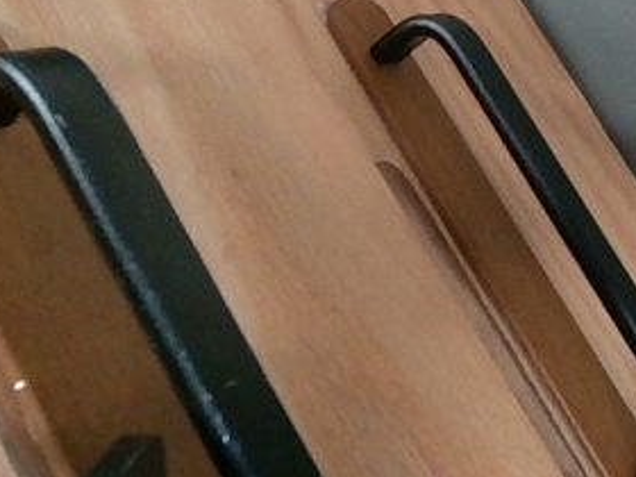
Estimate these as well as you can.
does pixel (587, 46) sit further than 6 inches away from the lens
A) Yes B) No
A
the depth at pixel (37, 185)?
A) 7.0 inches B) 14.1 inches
A
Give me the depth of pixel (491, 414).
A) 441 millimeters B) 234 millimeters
B
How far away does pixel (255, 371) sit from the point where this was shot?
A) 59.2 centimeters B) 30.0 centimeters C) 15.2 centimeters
C
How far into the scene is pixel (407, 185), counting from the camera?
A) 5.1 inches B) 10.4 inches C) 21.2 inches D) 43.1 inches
B
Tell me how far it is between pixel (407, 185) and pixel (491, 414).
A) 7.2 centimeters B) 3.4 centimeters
A
